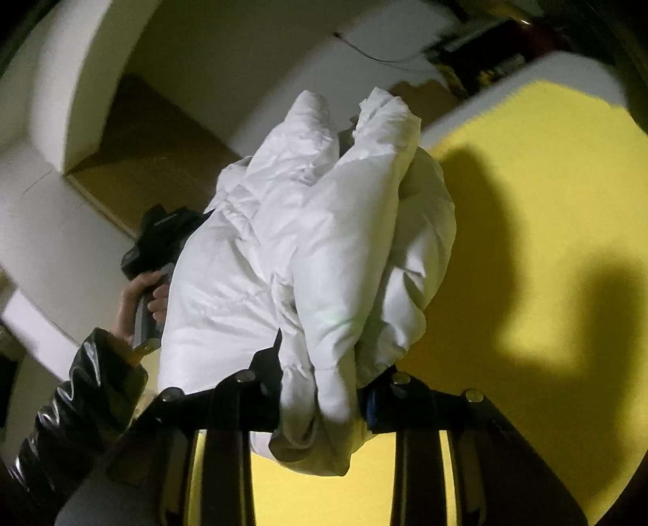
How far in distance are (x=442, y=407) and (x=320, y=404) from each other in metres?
0.041

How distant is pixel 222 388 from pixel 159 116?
6.497 ft

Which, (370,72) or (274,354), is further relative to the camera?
(370,72)

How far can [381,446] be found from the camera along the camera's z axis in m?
0.163

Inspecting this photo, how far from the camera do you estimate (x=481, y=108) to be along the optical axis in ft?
0.956

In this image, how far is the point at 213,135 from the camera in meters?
1.617

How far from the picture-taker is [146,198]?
1.018 m

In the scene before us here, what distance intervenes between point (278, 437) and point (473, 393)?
68 millimetres

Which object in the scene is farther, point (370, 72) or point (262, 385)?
point (370, 72)

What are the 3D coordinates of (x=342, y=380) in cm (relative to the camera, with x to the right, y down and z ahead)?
(0.6, 3.5, 7.5)

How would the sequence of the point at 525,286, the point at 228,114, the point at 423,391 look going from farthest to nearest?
the point at 228,114
the point at 525,286
the point at 423,391

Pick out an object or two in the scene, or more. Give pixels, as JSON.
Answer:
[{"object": "bunched white padded jacket", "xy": [308, 251]}, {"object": "glossy black sleeve", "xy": [77, 409]}]

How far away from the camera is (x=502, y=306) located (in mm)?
154

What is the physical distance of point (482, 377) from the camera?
13.8cm

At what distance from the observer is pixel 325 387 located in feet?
0.246

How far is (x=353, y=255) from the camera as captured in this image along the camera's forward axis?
0.079 m

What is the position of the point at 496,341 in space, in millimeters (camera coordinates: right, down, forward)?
(124, 52, 144)

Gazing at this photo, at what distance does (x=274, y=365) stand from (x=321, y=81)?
175.9cm
